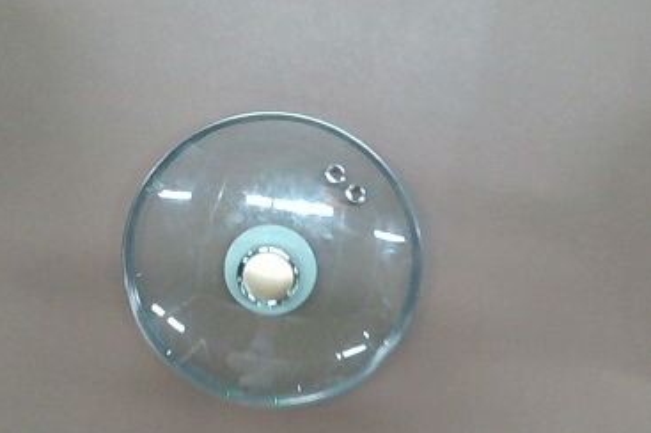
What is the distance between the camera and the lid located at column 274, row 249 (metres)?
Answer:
Around 0.508 metres.
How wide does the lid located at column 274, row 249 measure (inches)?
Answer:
Around 9.4 inches.
